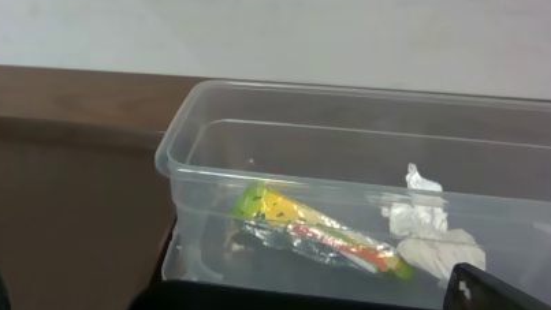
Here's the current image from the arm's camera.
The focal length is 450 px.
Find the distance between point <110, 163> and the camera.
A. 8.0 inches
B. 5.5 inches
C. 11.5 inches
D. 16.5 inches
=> D.
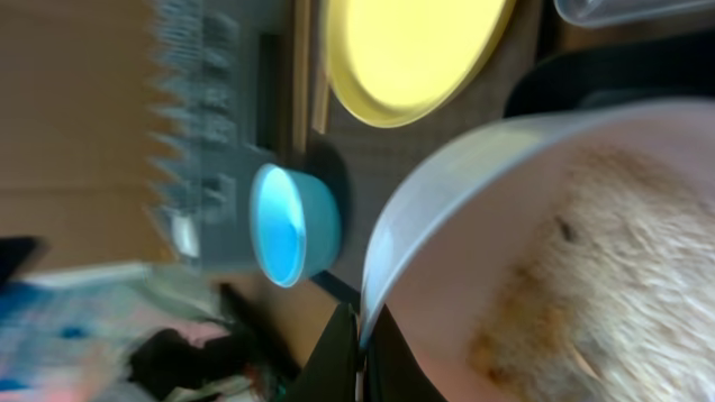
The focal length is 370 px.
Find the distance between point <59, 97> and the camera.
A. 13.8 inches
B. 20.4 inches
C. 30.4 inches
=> C.
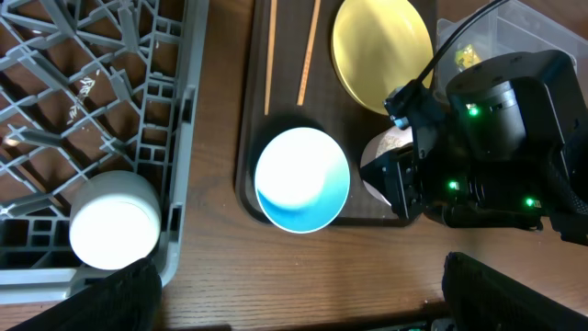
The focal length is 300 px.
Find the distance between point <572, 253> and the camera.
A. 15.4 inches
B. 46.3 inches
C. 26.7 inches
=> C.
